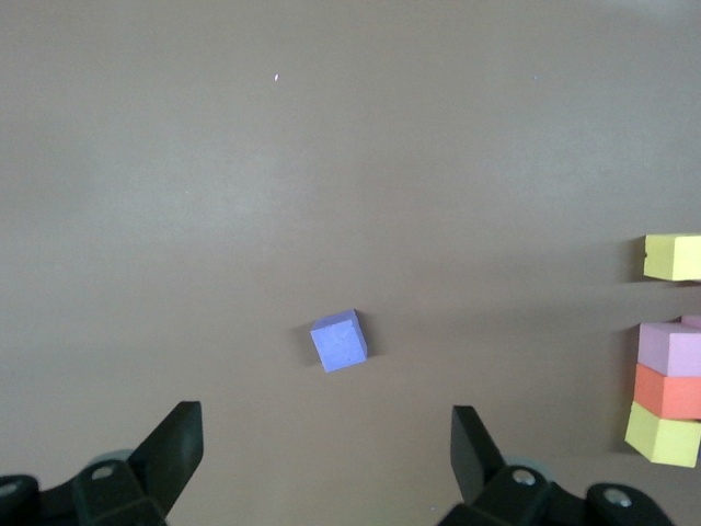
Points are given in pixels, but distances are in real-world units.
From point x=346, y=239 to point x=491, y=198 it is 8.4 inches.
Point x=222, y=509 and point x=284, y=94 are 25.1 inches apart.
For point x=537, y=272 versus point x=147, y=459, the deeper object is point x=537, y=272.
Point x=61, y=208 sits 24.3 inches from the camera.
